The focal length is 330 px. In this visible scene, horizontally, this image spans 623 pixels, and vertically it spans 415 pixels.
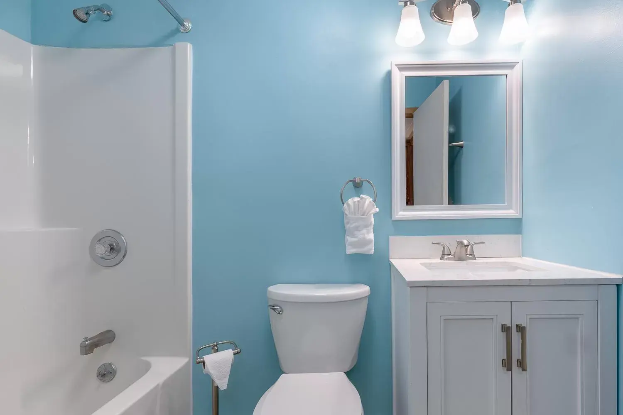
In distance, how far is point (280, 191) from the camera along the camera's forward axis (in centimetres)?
154

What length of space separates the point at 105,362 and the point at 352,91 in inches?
65.5

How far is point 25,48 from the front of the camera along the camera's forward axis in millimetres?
1519

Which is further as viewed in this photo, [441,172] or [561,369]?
[441,172]

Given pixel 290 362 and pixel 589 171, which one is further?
pixel 290 362

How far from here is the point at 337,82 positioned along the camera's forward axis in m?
1.54

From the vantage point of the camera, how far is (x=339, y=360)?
1.36m

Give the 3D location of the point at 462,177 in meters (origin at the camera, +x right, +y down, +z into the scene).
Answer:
(0.69, -0.14, 1.53)

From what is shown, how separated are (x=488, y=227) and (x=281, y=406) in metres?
1.16

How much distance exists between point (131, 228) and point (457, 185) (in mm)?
1511

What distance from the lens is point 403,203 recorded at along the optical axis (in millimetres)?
1534

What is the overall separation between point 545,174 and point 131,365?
196cm

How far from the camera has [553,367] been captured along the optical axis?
3.52ft

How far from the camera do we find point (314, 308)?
134 cm

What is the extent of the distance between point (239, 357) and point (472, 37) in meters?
1.74

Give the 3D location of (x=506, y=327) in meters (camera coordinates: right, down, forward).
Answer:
(0.62, 0.38, 1.07)

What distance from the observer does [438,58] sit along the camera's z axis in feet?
5.04

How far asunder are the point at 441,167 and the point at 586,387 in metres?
0.93

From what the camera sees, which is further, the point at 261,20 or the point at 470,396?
the point at 261,20

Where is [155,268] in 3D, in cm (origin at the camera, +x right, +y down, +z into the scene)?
(-71, 28, 153)

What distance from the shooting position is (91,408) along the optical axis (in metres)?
1.47
